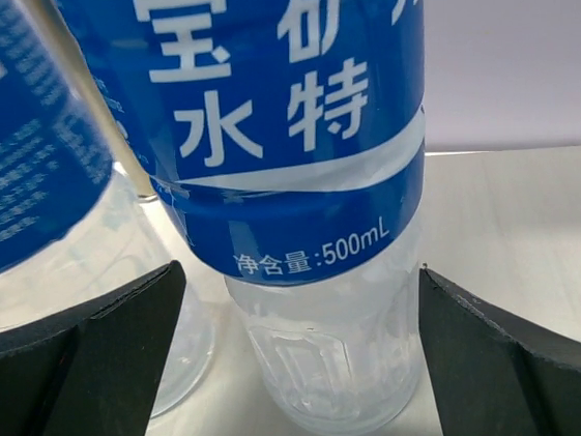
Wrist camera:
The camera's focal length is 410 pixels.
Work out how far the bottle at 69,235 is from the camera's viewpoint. Its depth is about 4.7 inches.
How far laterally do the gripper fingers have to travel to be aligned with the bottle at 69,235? Roughly 2.6 inches to the left for the bottle at 69,235.
